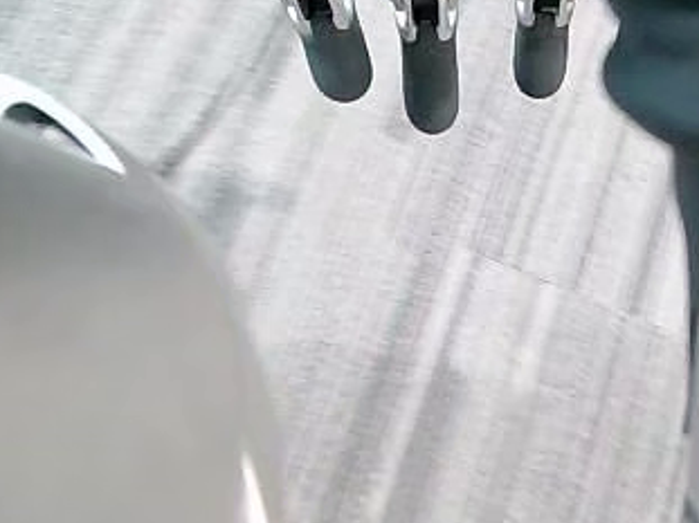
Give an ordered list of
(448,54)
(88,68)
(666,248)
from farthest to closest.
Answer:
(666,248), (88,68), (448,54)

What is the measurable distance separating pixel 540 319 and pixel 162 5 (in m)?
0.421

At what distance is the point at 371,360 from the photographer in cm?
57.7

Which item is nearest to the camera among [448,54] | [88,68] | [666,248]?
[448,54]

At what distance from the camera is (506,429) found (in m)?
0.607

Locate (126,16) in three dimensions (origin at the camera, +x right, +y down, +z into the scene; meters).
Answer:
(-0.168, -0.190, 0.543)

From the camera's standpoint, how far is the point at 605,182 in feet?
2.149

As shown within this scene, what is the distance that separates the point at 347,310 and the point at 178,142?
18.9 centimetres

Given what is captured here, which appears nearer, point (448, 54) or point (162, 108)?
point (448, 54)

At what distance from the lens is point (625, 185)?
26.04 inches

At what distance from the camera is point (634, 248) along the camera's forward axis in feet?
2.166

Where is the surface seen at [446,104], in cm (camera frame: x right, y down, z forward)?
(2.6, -4.3, 18.0)

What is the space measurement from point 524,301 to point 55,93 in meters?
0.420

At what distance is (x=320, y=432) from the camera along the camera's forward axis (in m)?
0.562

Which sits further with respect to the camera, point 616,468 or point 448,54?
point 616,468

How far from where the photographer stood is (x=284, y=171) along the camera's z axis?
1.863 ft

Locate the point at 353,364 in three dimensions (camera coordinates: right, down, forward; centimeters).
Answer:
(0.6, 8.5, 57.4)

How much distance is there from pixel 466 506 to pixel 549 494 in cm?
8.4

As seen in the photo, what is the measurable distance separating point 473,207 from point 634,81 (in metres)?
0.572

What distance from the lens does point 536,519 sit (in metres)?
0.608

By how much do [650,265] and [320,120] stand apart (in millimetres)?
368

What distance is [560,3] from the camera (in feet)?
0.392
